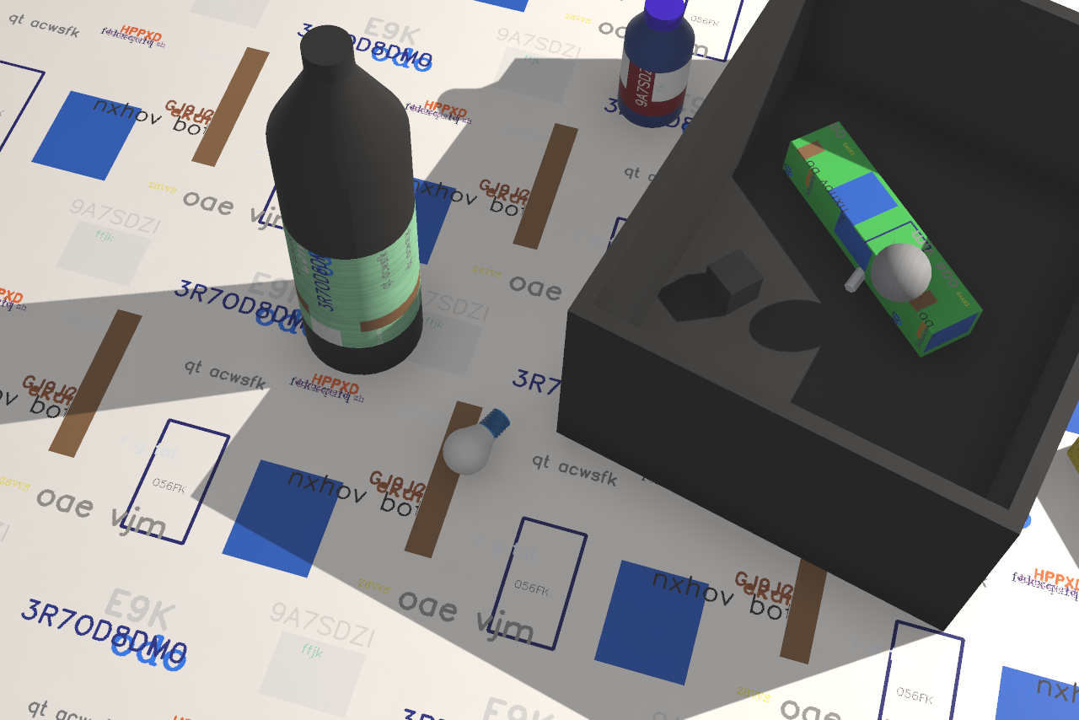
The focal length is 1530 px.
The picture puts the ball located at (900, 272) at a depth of 108.7 centimeters.
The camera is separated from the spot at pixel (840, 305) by 116.0 centimeters.
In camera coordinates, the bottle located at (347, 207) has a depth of 93.6 centimeters.
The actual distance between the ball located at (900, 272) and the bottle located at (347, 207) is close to 40.4 centimeters.
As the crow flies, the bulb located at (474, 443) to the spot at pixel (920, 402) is 33.1 centimeters.
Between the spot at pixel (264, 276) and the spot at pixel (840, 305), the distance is 43.6 centimeters.
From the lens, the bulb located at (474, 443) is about 106.2 centimeters away.
